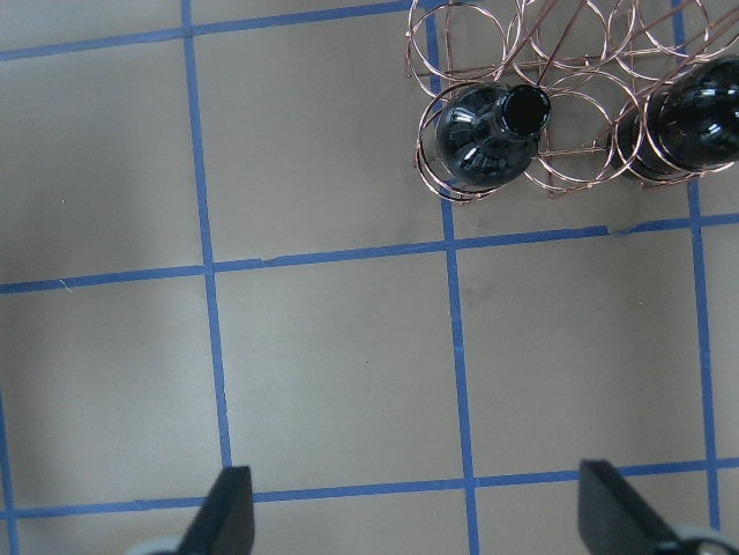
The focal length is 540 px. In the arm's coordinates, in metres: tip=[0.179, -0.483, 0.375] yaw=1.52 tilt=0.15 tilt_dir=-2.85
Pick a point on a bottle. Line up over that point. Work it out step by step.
Bottle: pixel (480, 135)
Spot straight below the gripper: (405, 345)
Error right in the picture ≈ 0.052 m
Error up in the picture ≈ 0.152 m
Picture right, in the arm's axes = (cos(yaw), sin(yaw)) = (cos(1.52), sin(1.52)) = (0.051, 0.999)
Picture up, in the arm's axes = (-sin(yaw), cos(yaw)) = (-0.999, 0.051)
Move = error right × picture right + error up × picture up = 0.052 × (0.051, 0.999) + 0.152 × (-0.999, 0.051) = (-0.149, 0.060) m
New position = tip + move = (0.179, -0.483) + (-0.149, 0.060) = (0.030, -0.423) m
Length of the move = √((-0.149)² + 0.060²) = 0.161 m
Lined up before the move (within 0.02 m)? 0.161 ≥ 0.02, so no
